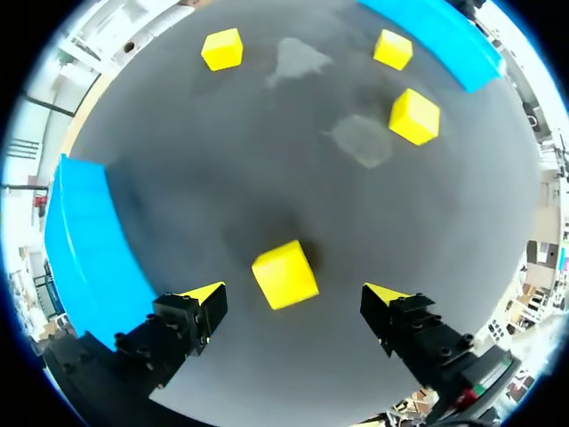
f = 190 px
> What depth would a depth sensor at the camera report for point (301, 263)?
102 millimetres
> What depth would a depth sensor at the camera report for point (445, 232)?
131 millimetres
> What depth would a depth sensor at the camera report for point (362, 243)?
132 millimetres
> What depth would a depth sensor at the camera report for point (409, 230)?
131 millimetres
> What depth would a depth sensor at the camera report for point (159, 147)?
131 millimetres
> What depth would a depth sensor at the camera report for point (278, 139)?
131 millimetres
